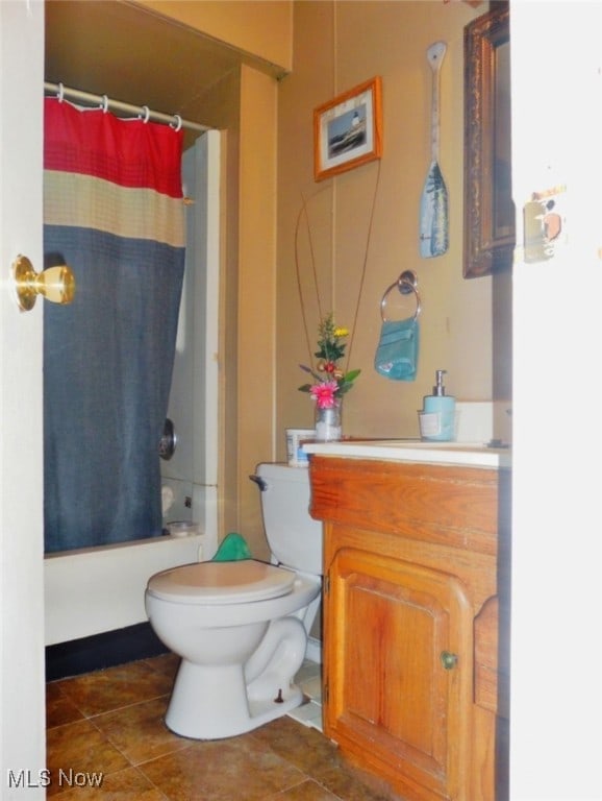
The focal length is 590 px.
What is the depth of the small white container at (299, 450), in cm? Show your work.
Endpoints: (299, 428), (299, 466)
True span ≈ 11.7 cm
Span in the image = 466 - 428 = 38 px
Distance from the camera = focal length · true span / span in the image = 590 · 11.7 / 38 = 181.7 cm
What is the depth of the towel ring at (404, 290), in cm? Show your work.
Endpoints: (413, 272), (414, 317)
True span ≈ 13.1 cm
Span in the image = √((414 - 413)² + (317 - 272)²) = 45 px
Distance from the camera = focal length · true span / span in the image = 590 · 13.1 / 45 = 171.8 cm
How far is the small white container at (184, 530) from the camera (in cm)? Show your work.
Endpoints: (166, 531), (198, 527)
True span ≈ 11.9 cm
Span in the image = √((198 - 166)² + (531 - 527)²) = 32 px
Distance from the camera = focal length · true span / span in the image = 590 · 11.9 / 32 = 219.4 cm
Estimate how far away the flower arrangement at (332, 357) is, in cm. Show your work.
Endpoints: (347, 329), (313, 400)
True span ≈ 24.9 cm
Span in the image = √((347 - 313)² + (400 - 329)²) = 79 px
Distance from the camera = focal length · true span / span in the image = 590 · 24.9 / 79 = 186.0 cm
